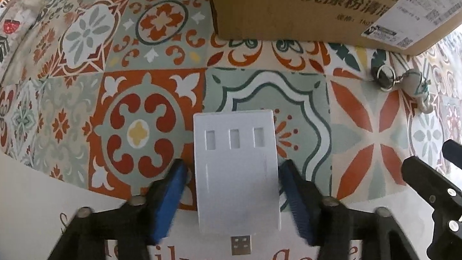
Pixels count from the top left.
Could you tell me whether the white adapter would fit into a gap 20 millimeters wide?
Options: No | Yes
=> No
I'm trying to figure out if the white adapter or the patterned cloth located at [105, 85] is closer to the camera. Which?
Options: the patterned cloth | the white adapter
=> the white adapter
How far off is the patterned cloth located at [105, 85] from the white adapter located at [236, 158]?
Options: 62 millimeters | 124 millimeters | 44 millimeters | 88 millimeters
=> 124 millimeters
